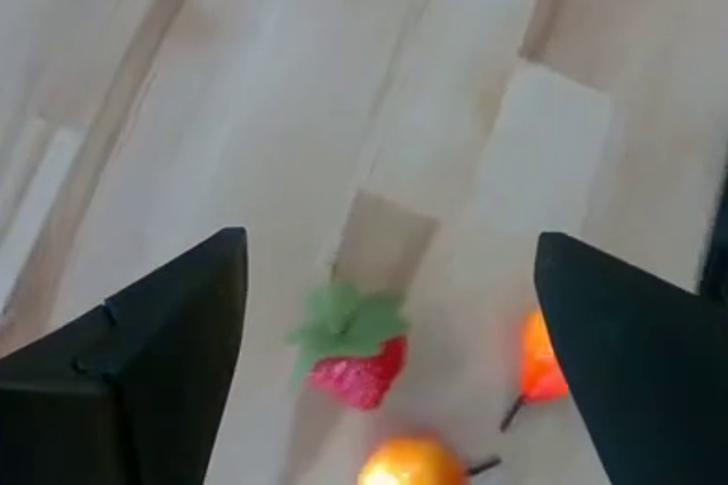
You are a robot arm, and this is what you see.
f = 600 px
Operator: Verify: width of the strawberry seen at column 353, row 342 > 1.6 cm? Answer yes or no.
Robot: yes
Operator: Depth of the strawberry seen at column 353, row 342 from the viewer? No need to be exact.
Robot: Estimated at 18 cm.
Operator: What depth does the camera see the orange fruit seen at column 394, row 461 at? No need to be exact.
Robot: I'd estimate 19 cm.
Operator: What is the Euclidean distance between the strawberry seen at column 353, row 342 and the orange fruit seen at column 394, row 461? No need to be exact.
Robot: 4 cm or so.
